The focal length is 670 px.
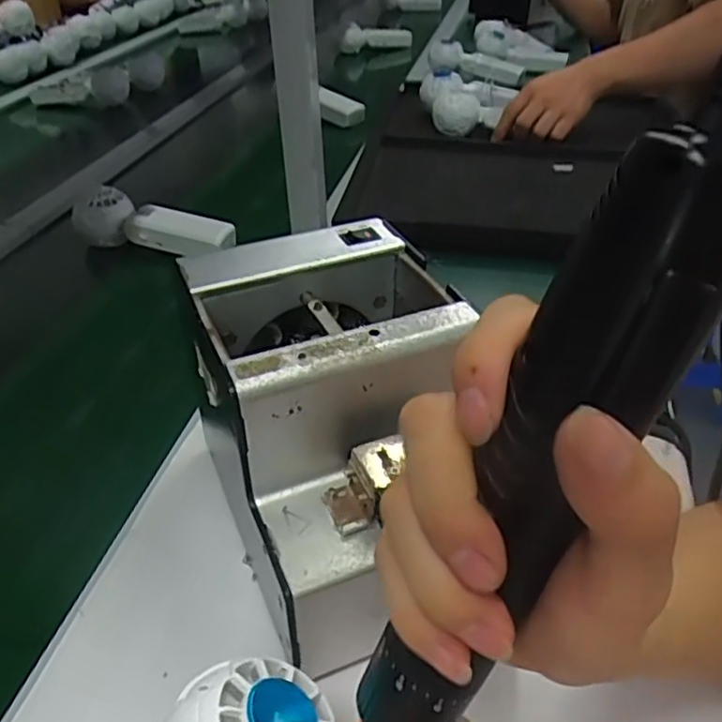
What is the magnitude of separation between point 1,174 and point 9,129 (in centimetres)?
17.1

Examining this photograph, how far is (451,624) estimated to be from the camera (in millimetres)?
181

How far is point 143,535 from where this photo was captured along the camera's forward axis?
1.277 feet

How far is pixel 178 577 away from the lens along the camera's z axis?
372 millimetres

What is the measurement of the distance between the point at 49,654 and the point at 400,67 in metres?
1.551

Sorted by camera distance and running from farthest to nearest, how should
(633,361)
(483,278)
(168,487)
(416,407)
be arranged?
(483,278) → (168,487) → (416,407) → (633,361)

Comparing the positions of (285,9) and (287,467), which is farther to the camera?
(285,9)

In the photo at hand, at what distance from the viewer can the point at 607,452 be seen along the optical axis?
14.9 cm

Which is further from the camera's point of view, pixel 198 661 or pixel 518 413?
pixel 198 661

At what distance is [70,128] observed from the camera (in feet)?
4.520

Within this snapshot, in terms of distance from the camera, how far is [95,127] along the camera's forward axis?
4.413 feet

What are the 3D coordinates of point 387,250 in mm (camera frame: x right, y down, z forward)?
(15, -61, 373)

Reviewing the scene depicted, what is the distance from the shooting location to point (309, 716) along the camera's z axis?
0.234 m

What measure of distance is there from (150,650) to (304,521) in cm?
11.5

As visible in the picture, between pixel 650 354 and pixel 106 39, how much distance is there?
192.9 centimetres

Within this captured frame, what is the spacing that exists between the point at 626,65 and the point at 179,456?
760 mm

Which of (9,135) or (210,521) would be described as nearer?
(210,521)

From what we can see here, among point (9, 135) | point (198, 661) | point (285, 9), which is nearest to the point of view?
point (198, 661)

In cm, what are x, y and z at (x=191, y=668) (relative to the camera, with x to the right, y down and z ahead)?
(-8.4, 15.3, 33.3)

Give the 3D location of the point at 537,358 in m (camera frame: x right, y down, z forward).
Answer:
(0.045, -0.001, 0.172)

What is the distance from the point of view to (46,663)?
0.332m

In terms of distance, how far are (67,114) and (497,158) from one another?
89.7 centimetres

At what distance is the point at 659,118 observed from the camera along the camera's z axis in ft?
3.308
